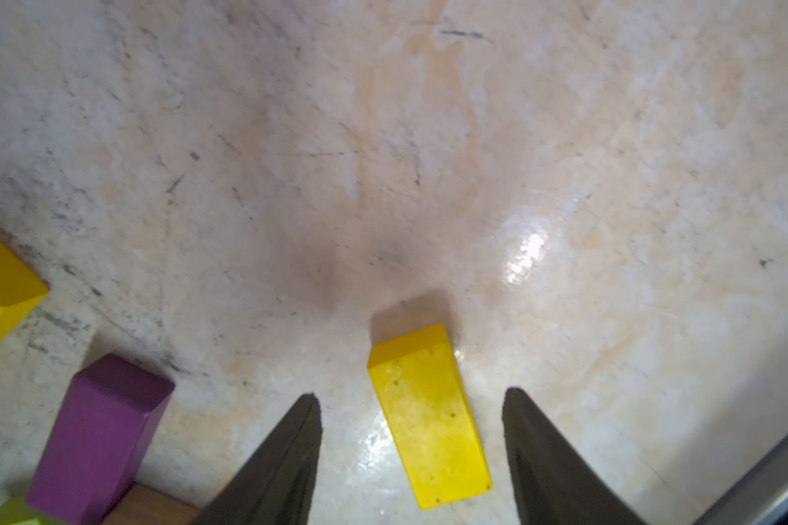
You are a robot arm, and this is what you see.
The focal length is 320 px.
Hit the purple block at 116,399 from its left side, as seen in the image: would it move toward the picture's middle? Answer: Yes
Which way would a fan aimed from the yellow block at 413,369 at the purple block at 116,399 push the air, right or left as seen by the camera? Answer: Left
